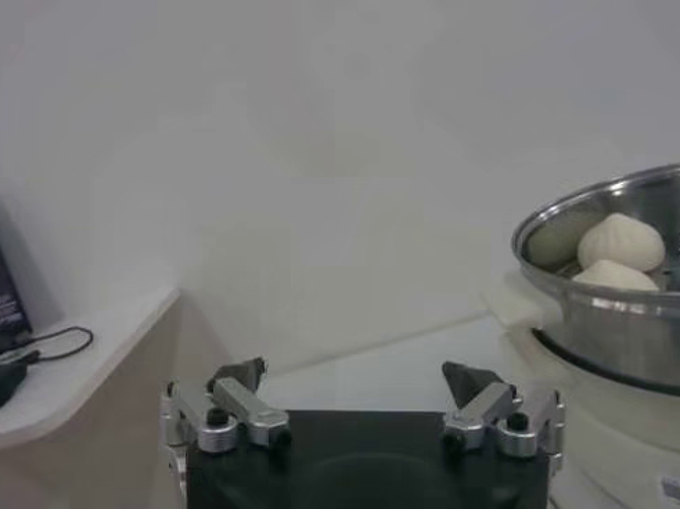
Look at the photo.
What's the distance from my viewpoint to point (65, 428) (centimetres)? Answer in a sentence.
The camera sees point (65, 428) at a depth of 84.6 centimetres.
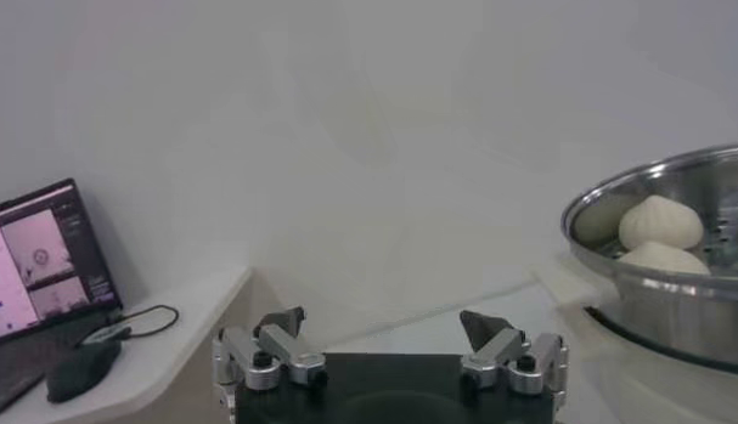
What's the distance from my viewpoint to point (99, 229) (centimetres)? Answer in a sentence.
The camera sees point (99, 229) at a depth of 74.7 centimetres.
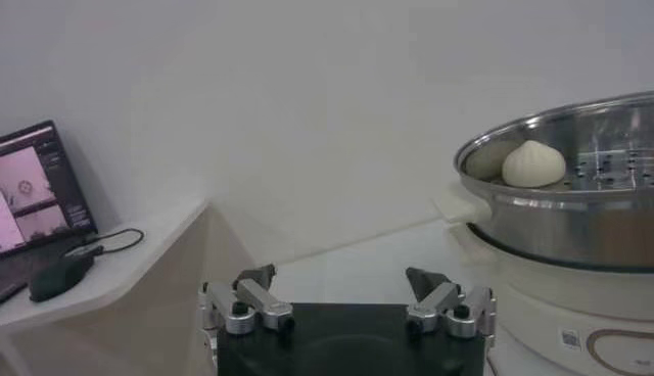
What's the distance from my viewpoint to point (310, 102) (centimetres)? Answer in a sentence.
The camera sees point (310, 102) at a depth of 69.3 centimetres.
